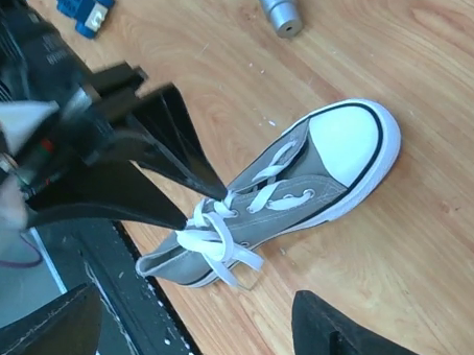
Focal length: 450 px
Prompt: In the camera image, if the gripper moves a little to the left, is it moving toward or away from the silver metal cylinder seen at (286, 18)?
Response: away from

Prompt: In a Cartesian frame with y pointing up over the image, would subtracting the y of the silver metal cylinder seen at (286, 18) from the y of the shoe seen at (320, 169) give a positive or negative number?
Response: negative

